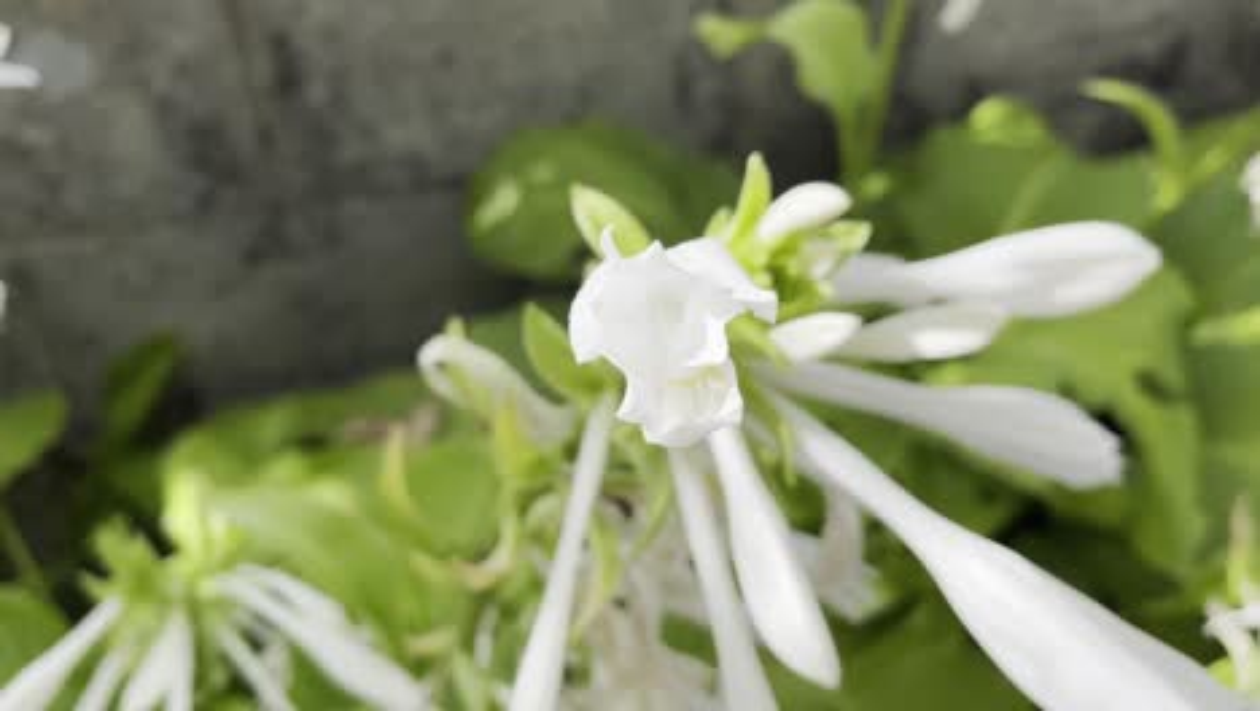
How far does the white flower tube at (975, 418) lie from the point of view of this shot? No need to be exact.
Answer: 307 mm.
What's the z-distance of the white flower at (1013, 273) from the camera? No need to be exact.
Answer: 295 mm.
